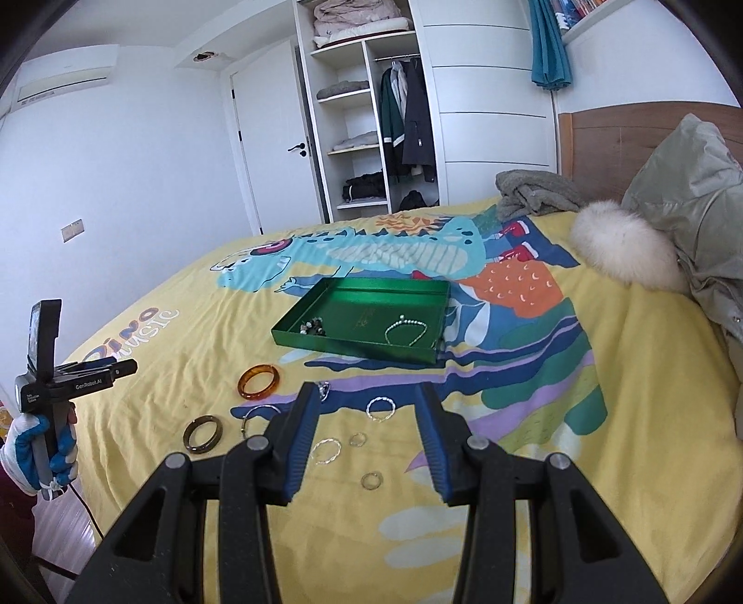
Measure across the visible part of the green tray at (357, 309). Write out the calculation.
Real span ~ 30.3 cm
Opposite edges: (292, 307), (443, 323)
Apparent span = sqrt((443 - 292)**2 + (323 - 307)**2) = 152 px
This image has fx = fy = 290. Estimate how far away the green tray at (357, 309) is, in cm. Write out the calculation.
Distance from the camera = focal length * real span / apparent span = 290 * 30.3 / 152 = 57.8 cm
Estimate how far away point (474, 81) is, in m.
1.088
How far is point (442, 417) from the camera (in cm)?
9.0
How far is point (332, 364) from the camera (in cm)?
45.0
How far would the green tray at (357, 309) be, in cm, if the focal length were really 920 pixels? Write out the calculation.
Distance from the camera = focal length * real span / apparent span = 920 * 30.3 / 152 = 183.4 cm
